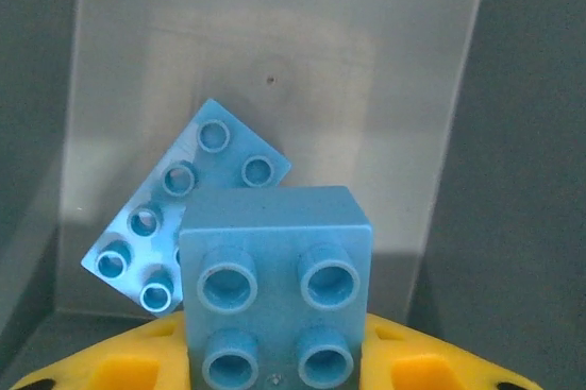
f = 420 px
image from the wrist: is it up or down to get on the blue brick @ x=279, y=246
up
